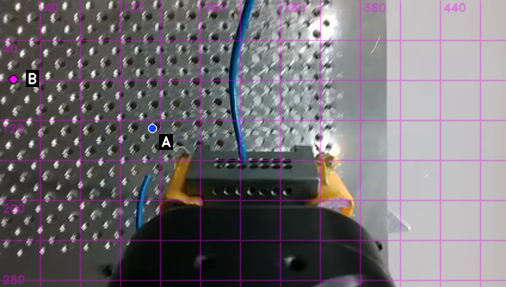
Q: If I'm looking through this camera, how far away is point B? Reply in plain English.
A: The distance between the lens and point B is 13.3 in.
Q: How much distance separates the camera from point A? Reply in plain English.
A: In camera coordinates, point A has a depth of 14.3 in.
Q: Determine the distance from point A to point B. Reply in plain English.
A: In the real scene, point A and point B are separated by 5.3 in, point to point.
